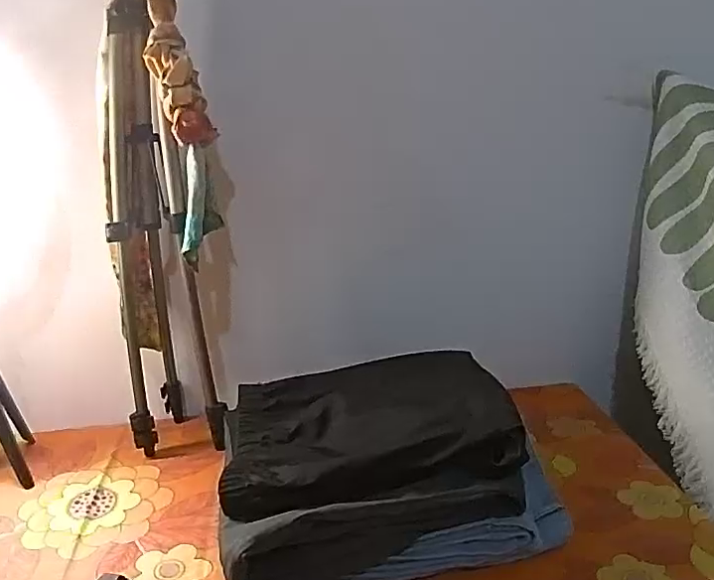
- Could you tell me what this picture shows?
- It shows a stack of folded dark and blue clothes on an orange flowered surface, with a folded tripod-like stand against a pale wall and a green and white fringed fabric on the right.
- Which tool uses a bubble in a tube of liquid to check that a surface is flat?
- A spirit level
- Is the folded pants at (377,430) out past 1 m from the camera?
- no
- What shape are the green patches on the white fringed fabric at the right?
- They are long, curved shapes with rounded ends, a bit like leaf fronds.
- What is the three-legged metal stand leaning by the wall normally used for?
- It looks like a tripod, which is normally used to hold a camera or similar device steady.
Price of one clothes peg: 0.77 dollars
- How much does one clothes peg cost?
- One clothes peg costs 0.77 dollars.
